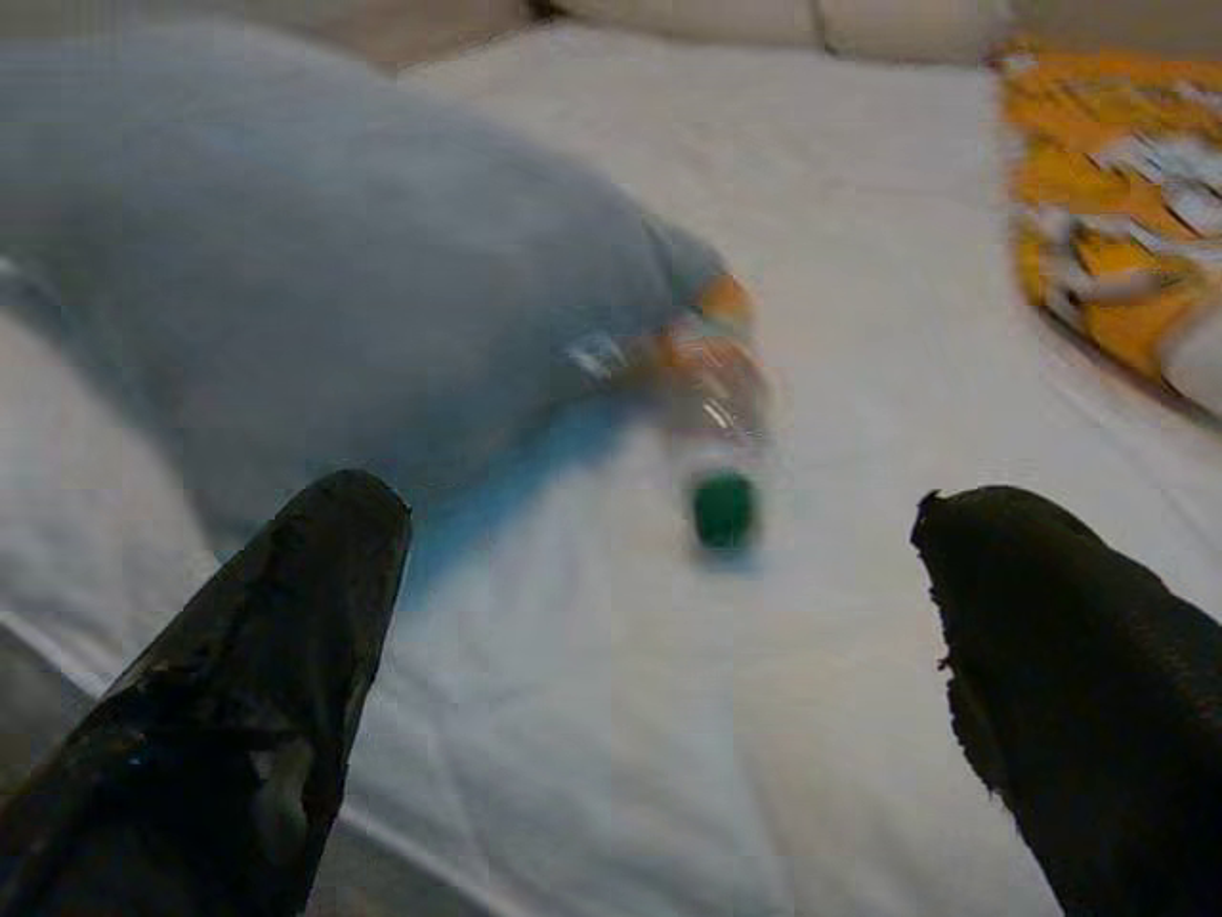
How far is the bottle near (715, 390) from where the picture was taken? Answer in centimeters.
39.3
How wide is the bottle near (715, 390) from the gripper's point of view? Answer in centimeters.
5.2
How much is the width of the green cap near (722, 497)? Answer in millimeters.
26
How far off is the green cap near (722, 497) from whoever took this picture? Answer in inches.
13.1
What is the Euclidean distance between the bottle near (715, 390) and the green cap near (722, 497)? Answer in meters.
0.079
